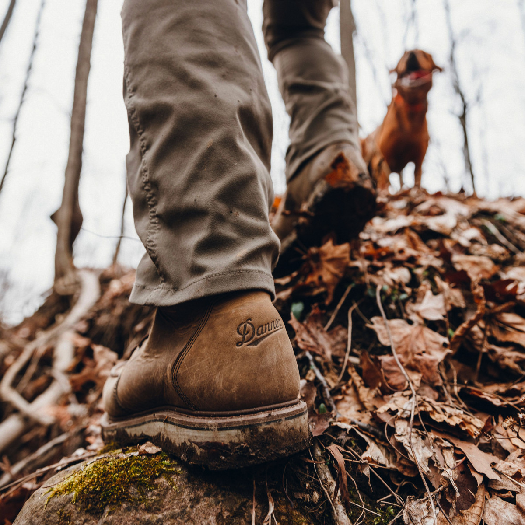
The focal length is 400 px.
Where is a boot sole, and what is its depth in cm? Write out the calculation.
Pixel: (217, 435)
Edge pixels: (102, 432), (310, 435)
Size in pixels = √((310 - 102)² + (435 - 432)²) = 208 px
True size ≈ 18.0 cm
Distance = focal length · true size / size in pixels = 400 · 18.0 / 208 = 34.6 cm
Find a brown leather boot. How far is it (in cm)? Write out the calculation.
Pixel: (212, 385)
Edge pixels: (103, 398), (297, 374)
Size in pixels = √((297 - 103)² + (398 - 374)²) = 195 px
True size ≈ 18.1 cm
Distance = focal length · true size / size in pixels = 400 · 18.1 / 195 = 37.1 cm
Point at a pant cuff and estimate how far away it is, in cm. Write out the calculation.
Pixel: (204, 288)
Edge pixels: (129, 299), (273, 278)
Size in pixels = √((273 - 129)² + (299 - 278)²) = 146 px
True size ≈ 13.7 cm
Distance = focal length · true size / size in pixels = 400 · 13.7 / 146 = 37.5 cm
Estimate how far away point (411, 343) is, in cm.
50.3
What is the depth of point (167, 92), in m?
0.388
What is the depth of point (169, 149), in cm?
38.8
